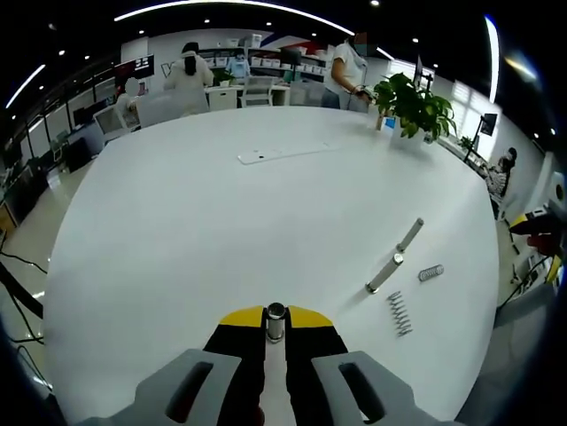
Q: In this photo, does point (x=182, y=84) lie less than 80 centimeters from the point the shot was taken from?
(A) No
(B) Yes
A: A
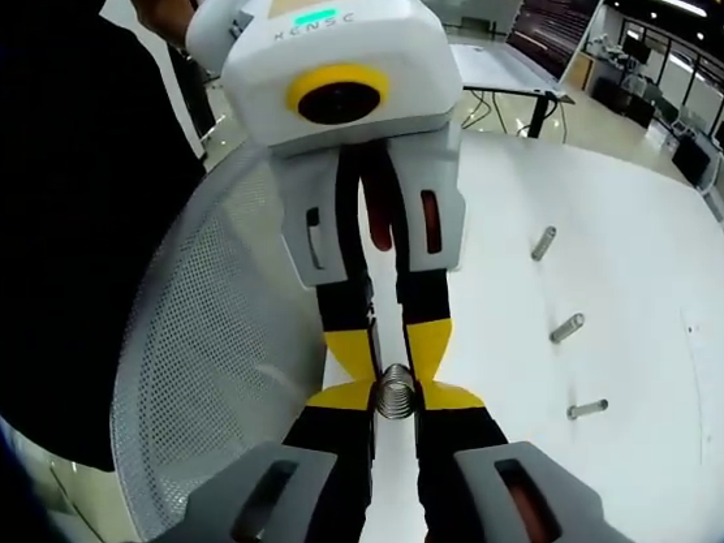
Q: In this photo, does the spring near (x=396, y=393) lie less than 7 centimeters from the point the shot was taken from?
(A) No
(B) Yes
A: A
